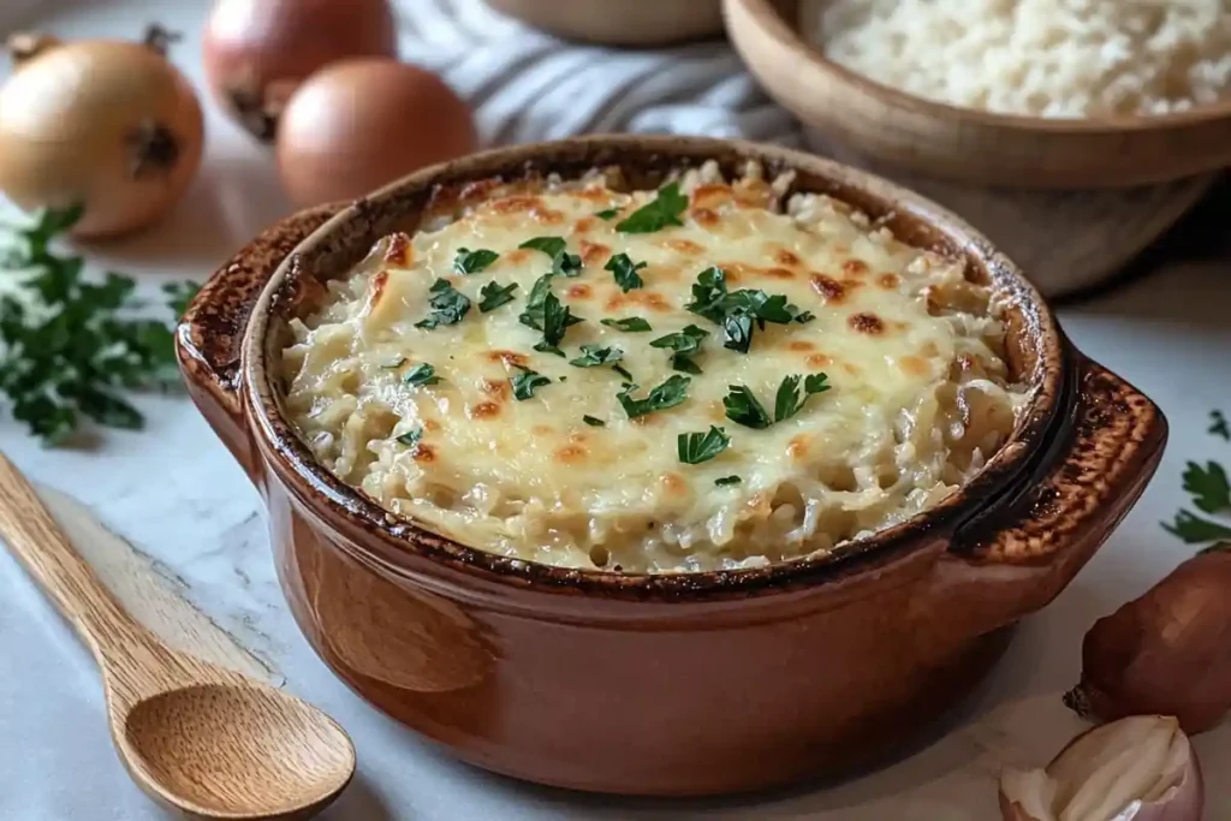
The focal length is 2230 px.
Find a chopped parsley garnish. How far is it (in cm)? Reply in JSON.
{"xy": [739, 309], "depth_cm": 46.5}
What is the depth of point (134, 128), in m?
0.610
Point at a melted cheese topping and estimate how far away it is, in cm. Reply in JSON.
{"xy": [634, 468], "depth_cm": 42.9}
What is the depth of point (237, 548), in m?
0.510
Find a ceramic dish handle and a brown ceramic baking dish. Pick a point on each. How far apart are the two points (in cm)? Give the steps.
Ceramic dish handle: pixel (1056, 509), depth: about 41.4 cm
Brown ceramic baking dish: pixel (665, 631), depth: about 39.8 cm
Difference in the image plane: about 7.6 cm
Depth difference = 41.4 - 39.8 = 1.6 cm
Total distance = sqrt(difference in the image plane^2 + depth difference^2) = sqrt(7.6^2 + 1.6^2) = 7.8 cm
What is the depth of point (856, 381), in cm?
44.7
